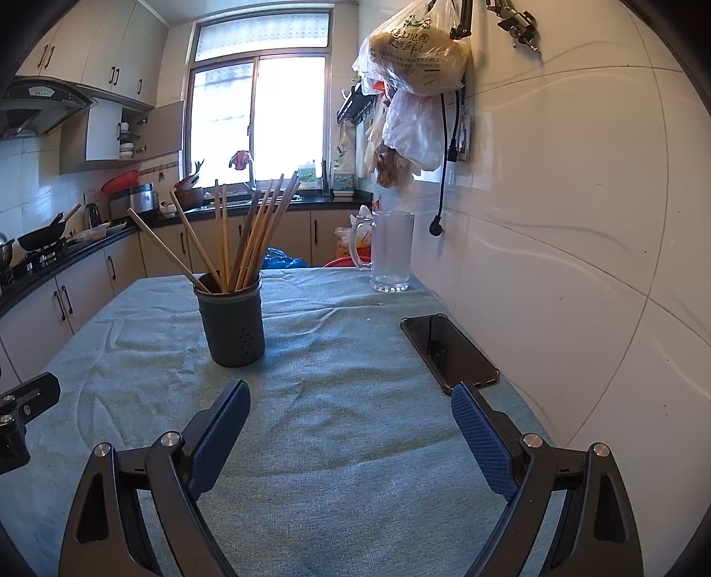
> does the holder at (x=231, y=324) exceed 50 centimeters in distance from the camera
no
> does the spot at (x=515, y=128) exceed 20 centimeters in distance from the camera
yes
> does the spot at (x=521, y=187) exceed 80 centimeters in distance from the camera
no
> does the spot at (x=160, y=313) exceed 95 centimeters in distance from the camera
no
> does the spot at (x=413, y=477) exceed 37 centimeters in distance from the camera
no
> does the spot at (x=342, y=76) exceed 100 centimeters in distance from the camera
yes
